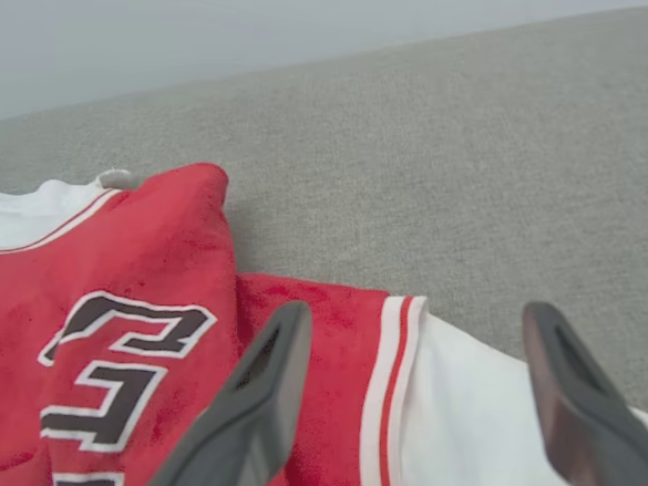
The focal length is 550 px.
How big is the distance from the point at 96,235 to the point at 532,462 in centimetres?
18.7

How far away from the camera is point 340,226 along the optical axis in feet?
0.868

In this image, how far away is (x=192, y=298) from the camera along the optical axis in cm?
20.1

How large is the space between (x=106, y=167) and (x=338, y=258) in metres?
0.183

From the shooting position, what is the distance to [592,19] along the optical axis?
0.404 meters

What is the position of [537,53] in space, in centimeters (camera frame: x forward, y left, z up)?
(36.3, -14.6, 13.1)

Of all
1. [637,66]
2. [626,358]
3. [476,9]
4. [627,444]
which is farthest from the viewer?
[476,9]

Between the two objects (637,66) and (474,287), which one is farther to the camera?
(637,66)

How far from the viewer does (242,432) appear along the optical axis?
78 mm

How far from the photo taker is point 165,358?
0.582 feet

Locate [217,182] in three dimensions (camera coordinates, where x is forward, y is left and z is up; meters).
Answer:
(0.257, 0.047, 0.027)

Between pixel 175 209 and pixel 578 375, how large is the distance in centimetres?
18.4

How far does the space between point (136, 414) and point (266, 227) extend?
0.129 metres

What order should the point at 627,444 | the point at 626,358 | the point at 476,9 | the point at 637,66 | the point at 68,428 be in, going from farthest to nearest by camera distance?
the point at 476,9, the point at 637,66, the point at 626,358, the point at 68,428, the point at 627,444

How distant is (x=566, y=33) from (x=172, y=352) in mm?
356

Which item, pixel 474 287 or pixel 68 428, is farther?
pixel 474 287

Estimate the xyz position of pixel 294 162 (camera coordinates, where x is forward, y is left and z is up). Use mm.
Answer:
(314, 16, 46)

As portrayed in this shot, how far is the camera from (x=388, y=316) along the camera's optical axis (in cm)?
19.8

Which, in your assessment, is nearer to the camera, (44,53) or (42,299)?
(42,299)

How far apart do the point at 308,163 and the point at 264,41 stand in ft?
1.192

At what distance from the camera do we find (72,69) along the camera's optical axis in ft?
2.143

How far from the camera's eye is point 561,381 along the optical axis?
79 millimetres

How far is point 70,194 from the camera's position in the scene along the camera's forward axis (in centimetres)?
31.5
